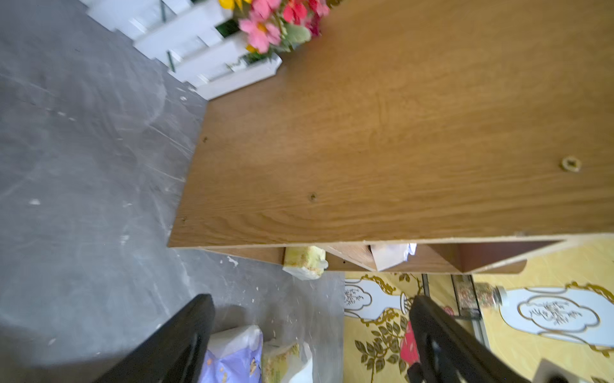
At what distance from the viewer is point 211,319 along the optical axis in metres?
0.098

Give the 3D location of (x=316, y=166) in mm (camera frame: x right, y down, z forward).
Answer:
(7, -15, 184)

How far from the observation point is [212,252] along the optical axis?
27.8 centimetres

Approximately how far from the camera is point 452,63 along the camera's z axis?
16.6cm

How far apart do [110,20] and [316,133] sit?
211 mm

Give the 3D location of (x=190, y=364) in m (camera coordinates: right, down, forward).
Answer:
(-0.045, 0.064, 0.081)

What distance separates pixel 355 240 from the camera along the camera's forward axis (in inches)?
5.83

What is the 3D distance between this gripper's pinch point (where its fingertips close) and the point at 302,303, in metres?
0.436

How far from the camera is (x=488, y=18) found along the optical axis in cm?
16.8

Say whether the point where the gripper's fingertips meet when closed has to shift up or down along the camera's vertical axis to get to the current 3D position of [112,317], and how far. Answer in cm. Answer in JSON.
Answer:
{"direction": "down", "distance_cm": 5.3}

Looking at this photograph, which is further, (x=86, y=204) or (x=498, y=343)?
(x=498, y=343)

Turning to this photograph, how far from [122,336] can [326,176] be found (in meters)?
0.218

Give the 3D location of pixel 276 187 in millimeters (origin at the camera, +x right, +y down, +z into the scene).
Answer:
(-29, 1, 194)

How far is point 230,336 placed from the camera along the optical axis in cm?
24.7

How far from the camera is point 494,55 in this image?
0.155 m

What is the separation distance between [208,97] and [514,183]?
32.6 centimetres

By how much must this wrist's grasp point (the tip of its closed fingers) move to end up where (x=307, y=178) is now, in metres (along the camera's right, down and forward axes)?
(-0.001, -0.057, 0.088)

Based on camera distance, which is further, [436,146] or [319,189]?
[319,189]

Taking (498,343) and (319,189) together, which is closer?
(319,189)

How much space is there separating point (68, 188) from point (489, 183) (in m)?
0.295

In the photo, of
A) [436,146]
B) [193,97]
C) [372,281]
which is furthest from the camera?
[372,281]

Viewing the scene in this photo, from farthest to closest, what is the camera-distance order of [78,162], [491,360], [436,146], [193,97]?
[193,97], [78,162], [436,146], [491,360]

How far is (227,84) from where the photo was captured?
0.901ft

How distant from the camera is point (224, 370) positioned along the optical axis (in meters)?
0.207

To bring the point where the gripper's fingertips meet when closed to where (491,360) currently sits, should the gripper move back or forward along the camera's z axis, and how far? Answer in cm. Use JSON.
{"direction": "back", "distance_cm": 3.4}

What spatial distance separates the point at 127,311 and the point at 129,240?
0.192 ft

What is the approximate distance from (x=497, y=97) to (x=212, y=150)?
0.870 ft
